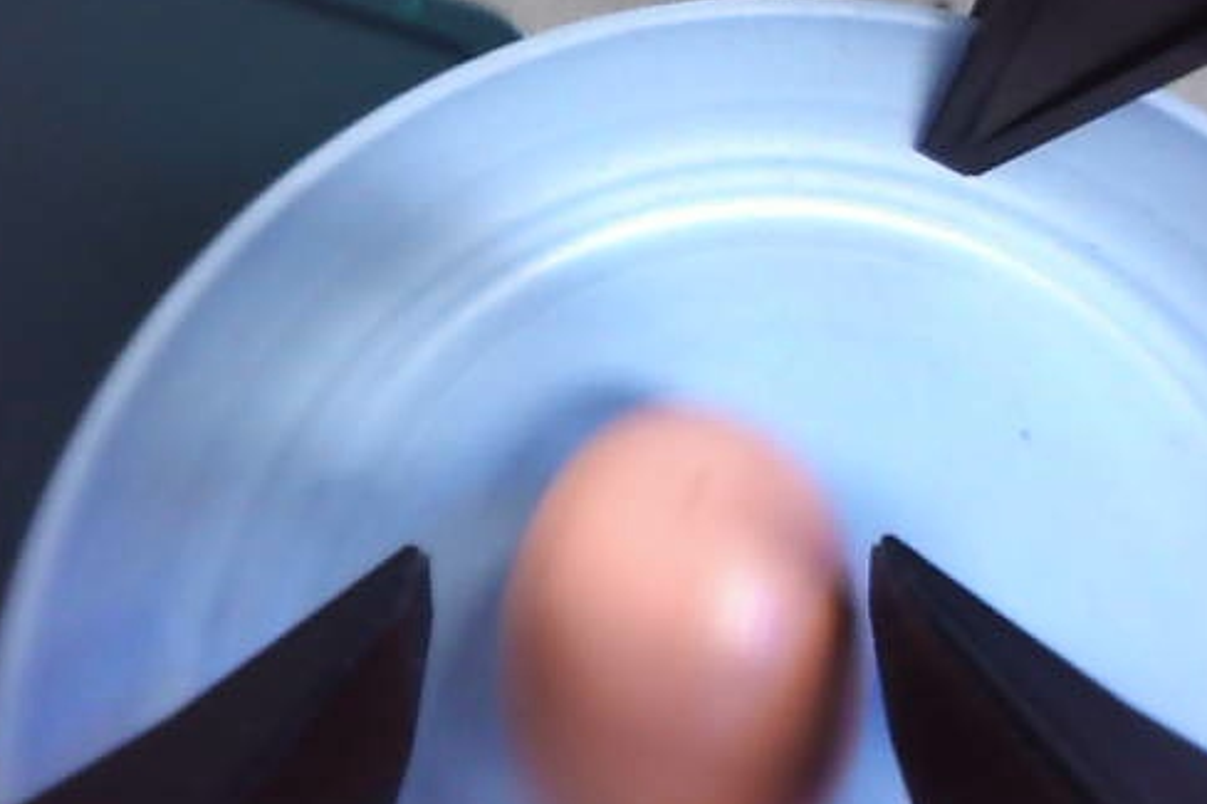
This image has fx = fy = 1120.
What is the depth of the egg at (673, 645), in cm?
12.2
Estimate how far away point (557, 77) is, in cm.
14.5
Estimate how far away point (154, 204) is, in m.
0.272
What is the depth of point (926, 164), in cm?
16.3
